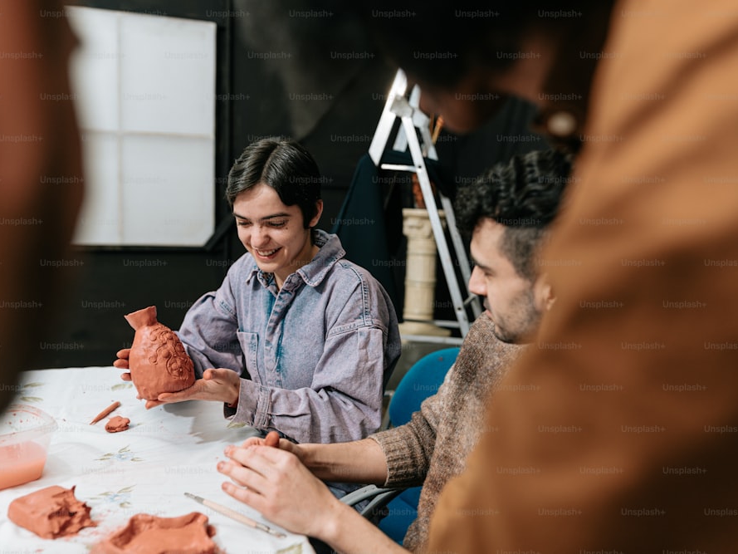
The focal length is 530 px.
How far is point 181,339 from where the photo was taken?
105 centimetres

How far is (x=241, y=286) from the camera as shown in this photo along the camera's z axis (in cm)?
109

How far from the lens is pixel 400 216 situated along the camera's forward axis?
143cm

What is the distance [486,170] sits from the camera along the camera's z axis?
0.74 metres

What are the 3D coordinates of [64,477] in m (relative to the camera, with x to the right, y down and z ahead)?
(-0.37, 0.25, 0.64)

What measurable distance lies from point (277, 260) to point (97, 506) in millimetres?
520

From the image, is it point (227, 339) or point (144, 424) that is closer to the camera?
point (144, 424)

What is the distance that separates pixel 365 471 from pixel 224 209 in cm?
131

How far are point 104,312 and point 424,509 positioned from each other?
0.90 meters

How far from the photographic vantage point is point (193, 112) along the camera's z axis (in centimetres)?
66

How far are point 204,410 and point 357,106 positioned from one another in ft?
2.63

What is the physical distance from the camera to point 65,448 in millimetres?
717

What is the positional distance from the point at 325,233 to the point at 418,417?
41cm

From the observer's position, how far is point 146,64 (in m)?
0.44

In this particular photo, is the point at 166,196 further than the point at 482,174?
Yes

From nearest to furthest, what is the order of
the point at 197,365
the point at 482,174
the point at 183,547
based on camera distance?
the point at 183,547
the point at 482,174
the point at 197,365

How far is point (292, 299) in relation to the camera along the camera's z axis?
1007 millimetres

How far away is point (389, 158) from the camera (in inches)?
48.6

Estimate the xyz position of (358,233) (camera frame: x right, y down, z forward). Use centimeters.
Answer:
(-3, -11, 132)

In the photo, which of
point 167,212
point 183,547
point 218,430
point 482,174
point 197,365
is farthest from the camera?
point 167,212

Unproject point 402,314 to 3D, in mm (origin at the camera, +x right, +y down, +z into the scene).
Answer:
(106, 119, 1692)

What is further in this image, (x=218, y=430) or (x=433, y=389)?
(x=433, y=389)

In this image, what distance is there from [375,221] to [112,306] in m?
0.71
